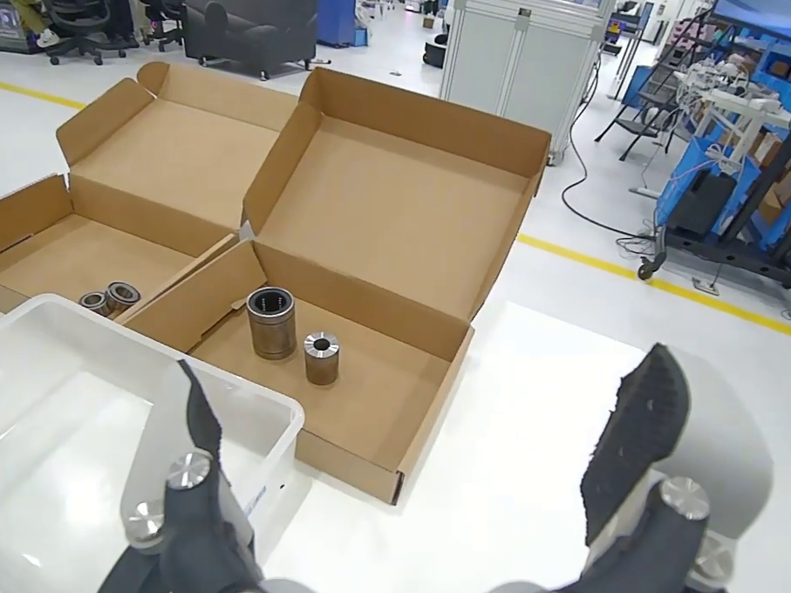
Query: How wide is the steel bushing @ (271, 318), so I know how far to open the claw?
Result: The steel bushing @ (271, 318): about 4.7 cm.
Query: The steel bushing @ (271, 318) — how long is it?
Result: I'd say 8.4 cm.
